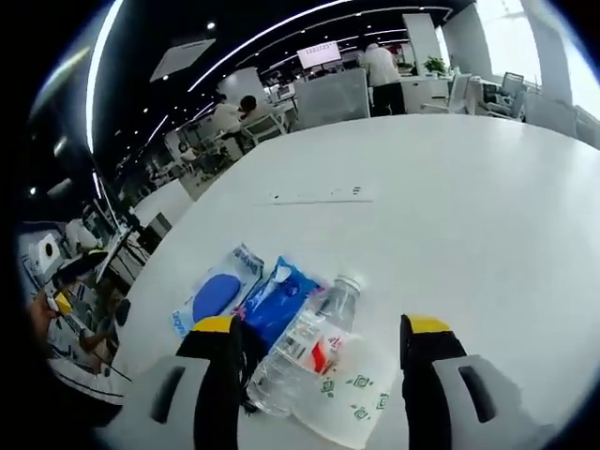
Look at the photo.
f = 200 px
Prompt: How far off is pixel [186, 232] from whoever took this picture? Give it in meters.
Response: 0.589 m.

